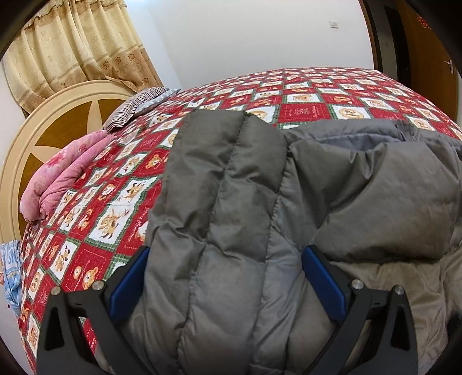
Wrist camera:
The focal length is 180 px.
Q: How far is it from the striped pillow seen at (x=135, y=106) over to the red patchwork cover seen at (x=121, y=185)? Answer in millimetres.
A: 1010 mm
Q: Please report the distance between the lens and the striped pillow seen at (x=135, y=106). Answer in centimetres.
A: 100.4 cm
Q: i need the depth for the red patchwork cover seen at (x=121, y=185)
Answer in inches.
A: 12.3 in
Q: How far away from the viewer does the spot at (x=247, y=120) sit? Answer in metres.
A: 0.114 m
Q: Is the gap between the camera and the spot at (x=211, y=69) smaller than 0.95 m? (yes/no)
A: no
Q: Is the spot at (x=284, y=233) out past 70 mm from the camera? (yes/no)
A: yes
